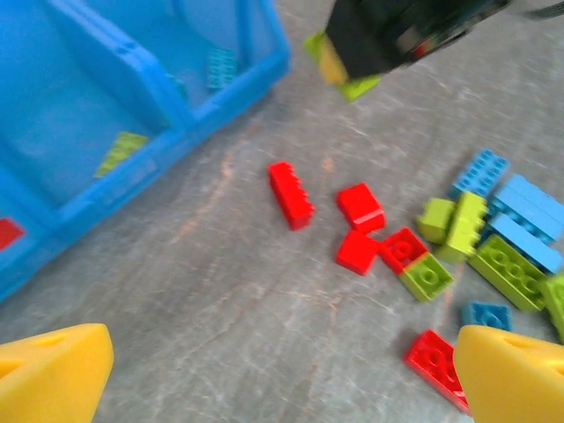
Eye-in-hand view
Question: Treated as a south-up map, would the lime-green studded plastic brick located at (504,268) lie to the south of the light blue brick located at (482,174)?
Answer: No

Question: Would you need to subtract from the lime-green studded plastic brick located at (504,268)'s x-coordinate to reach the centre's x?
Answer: Yes

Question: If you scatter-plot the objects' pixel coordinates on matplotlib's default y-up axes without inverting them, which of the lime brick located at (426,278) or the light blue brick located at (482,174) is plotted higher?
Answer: The lime brick

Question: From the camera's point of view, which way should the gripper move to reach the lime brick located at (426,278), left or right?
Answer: Right

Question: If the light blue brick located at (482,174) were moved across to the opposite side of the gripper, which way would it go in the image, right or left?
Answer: Left

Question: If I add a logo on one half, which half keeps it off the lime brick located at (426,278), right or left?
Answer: Left

